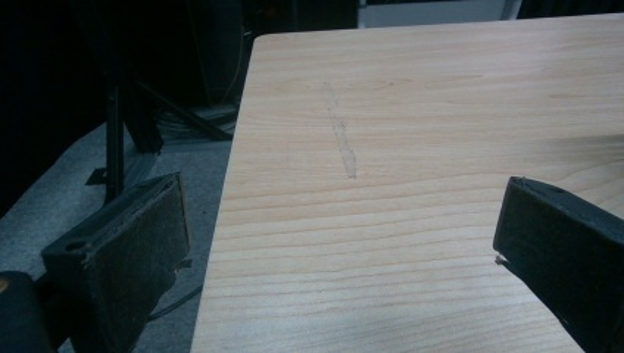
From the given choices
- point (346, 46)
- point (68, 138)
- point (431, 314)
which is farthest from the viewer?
point (68, 138)

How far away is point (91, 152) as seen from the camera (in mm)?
1348

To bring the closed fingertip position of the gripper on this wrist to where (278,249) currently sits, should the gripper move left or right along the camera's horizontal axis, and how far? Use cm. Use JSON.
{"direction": "left", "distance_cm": 3.1}

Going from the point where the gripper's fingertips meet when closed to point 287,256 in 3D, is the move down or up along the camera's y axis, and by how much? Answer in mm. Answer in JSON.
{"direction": "down", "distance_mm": 43}

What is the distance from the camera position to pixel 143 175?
4.112 feet

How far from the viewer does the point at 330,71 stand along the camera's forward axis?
36.7cm

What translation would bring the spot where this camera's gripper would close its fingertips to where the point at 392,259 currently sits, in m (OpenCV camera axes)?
(0.039, 0.042, 0.079)

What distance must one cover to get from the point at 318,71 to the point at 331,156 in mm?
150

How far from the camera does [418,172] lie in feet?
0.790

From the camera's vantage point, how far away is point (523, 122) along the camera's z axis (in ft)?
0.856

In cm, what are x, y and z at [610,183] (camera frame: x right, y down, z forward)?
(18.7, 0.4, 19.9)

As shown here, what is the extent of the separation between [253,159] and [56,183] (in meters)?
1.328

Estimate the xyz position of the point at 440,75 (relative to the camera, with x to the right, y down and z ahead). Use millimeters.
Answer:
(135, -106, 334)

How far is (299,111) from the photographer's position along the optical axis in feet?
1.032

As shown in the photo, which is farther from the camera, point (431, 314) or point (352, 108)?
point (352, 108)

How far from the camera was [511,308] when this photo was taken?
0.164 m

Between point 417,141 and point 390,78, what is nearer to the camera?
point 417,141

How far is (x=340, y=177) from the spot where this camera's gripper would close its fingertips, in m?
0.133

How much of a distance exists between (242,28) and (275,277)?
120.8 cm

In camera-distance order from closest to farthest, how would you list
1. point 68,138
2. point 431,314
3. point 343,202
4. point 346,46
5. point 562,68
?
point 431,314, point 343,202, point 562,68, point 346,46, point 68,138

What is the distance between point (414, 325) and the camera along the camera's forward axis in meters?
0.165

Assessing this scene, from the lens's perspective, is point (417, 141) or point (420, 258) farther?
point (417, 141)

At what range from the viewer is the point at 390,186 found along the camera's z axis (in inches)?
9.24

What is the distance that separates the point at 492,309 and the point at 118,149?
3.826 feet

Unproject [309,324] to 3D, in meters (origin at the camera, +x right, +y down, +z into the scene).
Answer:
(-0.001, 0.079, 0.171)

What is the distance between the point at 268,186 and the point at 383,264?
10.4cm

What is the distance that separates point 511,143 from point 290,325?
0.212 metres
